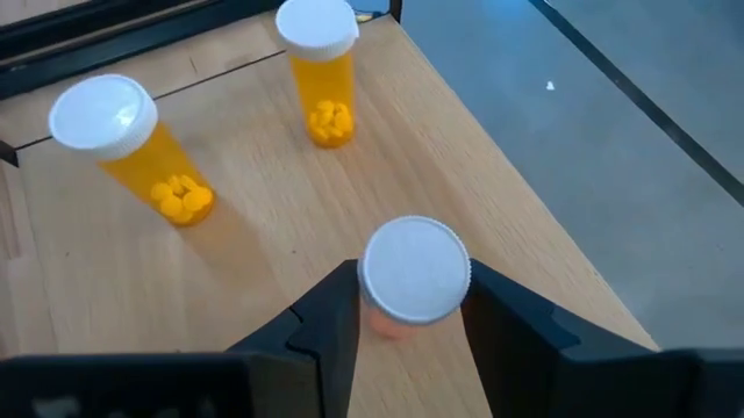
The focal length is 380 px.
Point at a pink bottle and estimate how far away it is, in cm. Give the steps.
Pixel: (414, 261)
Edge pixels: (362, 296), (463, 246)
Size in pixels = √((463 − 362)² + (296 − 246)²) = 113 px
Physical size ≈ 2.7 cm
Distance from the camera = focal length × physical size / size in pixels = 380 × 2.7 / 113 = 9.1 cm
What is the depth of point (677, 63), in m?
1.560
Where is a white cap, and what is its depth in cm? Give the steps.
Pixel: (105, 110)
Edge pixels: (59, 97), (150, 133)
Size in pixels = √((150 − 59)² + (133 − 97)²) = 98 px
Physical size ≈ 2.6 cm
Distance from the camera = focal length × physical size / size in pixels = 380 × 2.6 / 98 = 10.1 cm
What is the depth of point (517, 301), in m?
0.076
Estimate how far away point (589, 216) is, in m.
1.257
